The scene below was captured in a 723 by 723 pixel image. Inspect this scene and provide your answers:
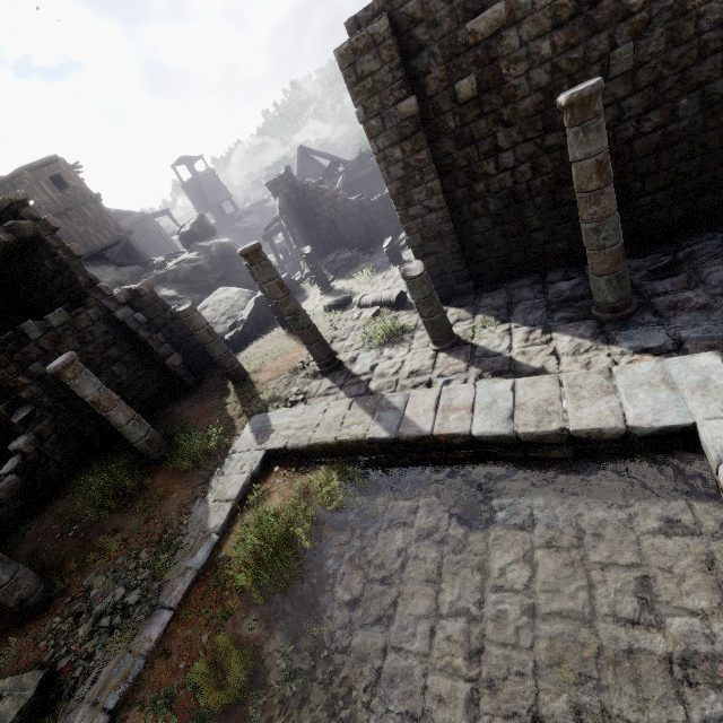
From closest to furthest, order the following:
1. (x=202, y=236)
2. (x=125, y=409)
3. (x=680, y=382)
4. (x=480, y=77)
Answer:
(x=680, y=382), (x=480, y=77), (x=125, y=409), (x=202, y=236)

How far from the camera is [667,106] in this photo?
23.4 ft

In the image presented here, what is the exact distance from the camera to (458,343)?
8633mm

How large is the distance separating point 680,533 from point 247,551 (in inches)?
248

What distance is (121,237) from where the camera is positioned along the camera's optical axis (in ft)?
87.1

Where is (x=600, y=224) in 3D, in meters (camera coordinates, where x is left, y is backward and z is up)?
(-3.99, -6.04, 2.29)

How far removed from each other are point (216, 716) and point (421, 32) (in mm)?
12150

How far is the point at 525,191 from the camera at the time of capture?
8695mm

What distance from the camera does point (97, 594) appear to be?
670 cm

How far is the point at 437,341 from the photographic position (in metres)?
8.64

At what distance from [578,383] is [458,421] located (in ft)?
6.38

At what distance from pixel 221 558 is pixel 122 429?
4410 millimetres

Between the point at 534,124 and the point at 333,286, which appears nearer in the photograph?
the point at 534,124

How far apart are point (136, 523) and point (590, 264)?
34.9 feet

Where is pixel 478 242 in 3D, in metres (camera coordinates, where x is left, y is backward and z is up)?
(-3.18, -9.83, 3.24)

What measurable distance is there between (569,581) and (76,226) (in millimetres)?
32627

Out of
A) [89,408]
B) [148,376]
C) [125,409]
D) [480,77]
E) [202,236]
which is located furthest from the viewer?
[202,236]

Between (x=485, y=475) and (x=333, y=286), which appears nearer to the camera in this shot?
(x=485, y=475)

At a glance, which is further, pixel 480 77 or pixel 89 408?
pixel 89 408

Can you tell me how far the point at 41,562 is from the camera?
760 cm

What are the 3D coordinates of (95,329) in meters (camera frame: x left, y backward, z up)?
(8.08, -10.98, 0.98)

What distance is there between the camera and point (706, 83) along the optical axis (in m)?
6.78

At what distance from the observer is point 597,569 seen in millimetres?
4156
